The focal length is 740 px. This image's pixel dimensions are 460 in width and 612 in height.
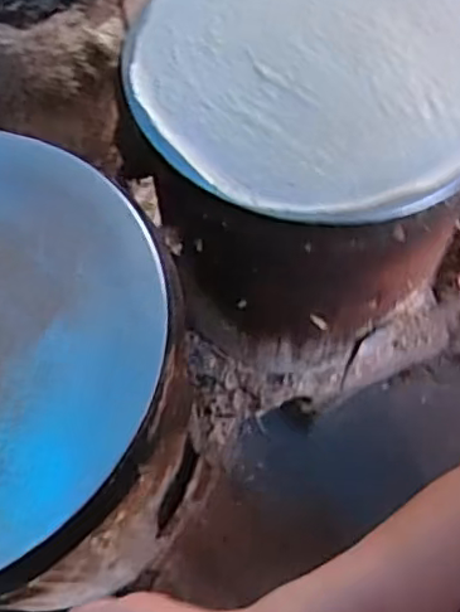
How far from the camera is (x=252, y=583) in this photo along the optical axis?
4.446ft

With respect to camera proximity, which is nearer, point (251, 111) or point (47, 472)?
point (47, 472)

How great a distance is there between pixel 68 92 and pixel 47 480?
0.662m

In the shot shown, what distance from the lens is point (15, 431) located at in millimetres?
545

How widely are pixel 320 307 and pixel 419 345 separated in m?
0.419

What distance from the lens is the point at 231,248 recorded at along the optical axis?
723 millimetres

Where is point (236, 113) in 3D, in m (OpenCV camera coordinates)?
(0.006, -0.179, 0.684)

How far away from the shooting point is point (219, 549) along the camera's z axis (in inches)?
53.52

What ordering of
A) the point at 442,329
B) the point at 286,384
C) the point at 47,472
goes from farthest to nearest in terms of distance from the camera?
the point at 442,329, the point at 286,384, the point at 47,472

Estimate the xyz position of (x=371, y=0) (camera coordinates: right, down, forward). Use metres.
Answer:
(0.144, -0.313, 0.735)

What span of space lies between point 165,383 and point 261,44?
35.1 centimetres

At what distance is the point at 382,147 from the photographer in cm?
66.1

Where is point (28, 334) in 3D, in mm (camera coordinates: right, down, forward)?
(-150, 20, 574)

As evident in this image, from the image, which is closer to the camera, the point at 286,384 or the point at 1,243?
the point at 1,243

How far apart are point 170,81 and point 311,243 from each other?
0.687ft

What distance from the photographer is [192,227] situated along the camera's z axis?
71.8 cm

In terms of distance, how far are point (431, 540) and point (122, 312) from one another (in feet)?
0.922

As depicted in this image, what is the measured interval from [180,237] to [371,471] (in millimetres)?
843

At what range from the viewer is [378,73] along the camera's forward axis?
69.3 centimetres

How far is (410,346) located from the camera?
1156mm

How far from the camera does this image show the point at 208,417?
105.6 cm

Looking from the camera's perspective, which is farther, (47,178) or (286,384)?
(286,384)

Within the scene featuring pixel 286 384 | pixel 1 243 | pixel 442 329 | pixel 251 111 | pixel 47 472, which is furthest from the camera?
pixel 442 329
